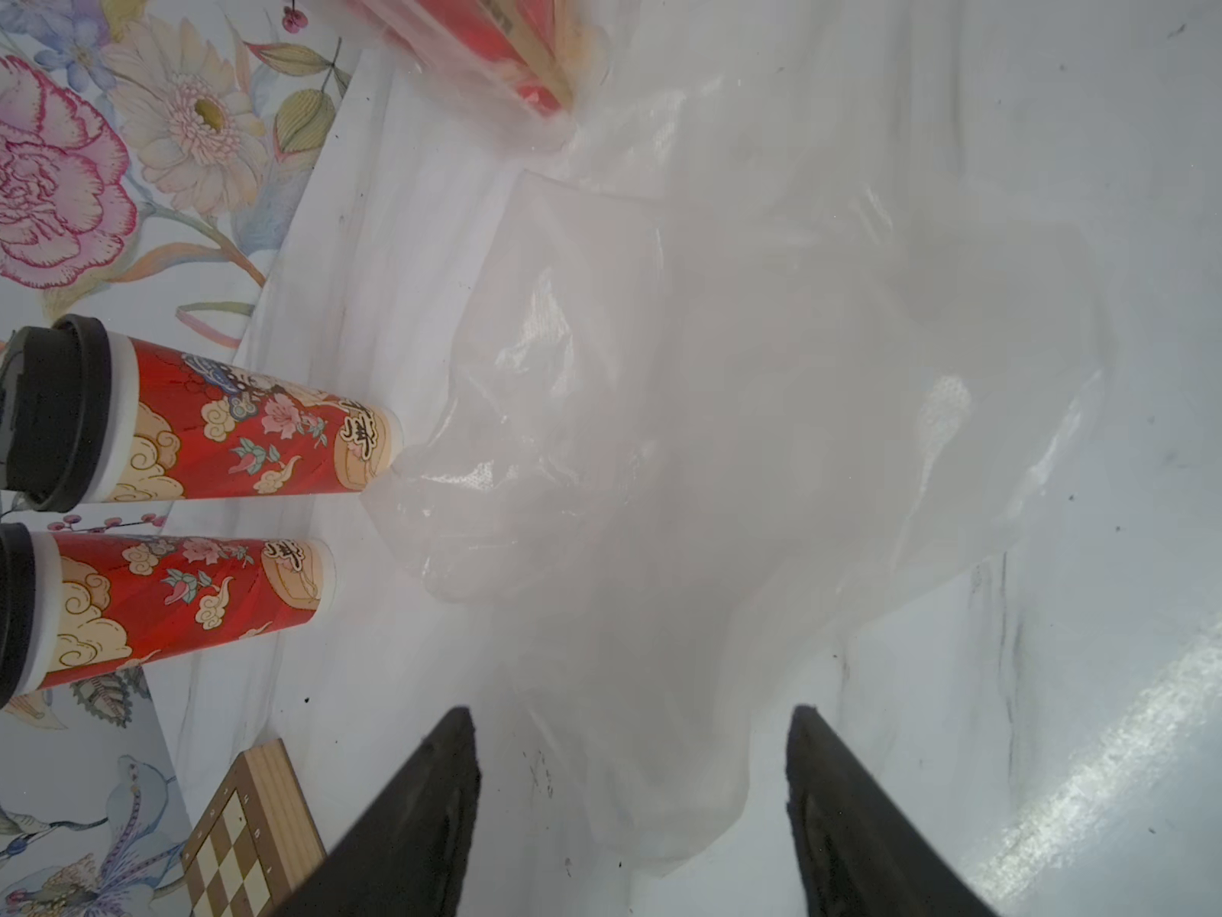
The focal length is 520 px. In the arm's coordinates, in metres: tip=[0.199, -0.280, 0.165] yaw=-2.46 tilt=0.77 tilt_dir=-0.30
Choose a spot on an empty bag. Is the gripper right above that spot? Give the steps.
Empty bag: at (741, 437)
Spot straight below the gripper: (801, 615)
Gap right in the picture ~ -0.024 m
Gap up in the picture ~ 0.077 m
Picture right, in the arm's axes = (cos(yaw), sin(yaw)) = (cos(-2.46), sin(-2.46)) = (-0.777, -0.630)
Picture up, in the arm's axes = (-sin(yaw), cos(yaw)) = (0.630, -0.777)
Move = gap right * picture right + gap up * picture up = -0.024 * (-0.777, -0.630) + 0.077 * (0.630, -0.777) = (0.067, -0.045) m
Target = tip + move = (0.199, -0.280) + (0.067, -0.045) = (0.266, -0.325) m
Distance to move = sqrt(0.067**2 + (-0.045)**2) = 0.081 m
Lined up (within 0.02 m)? 0.081 >= 0.02, so no
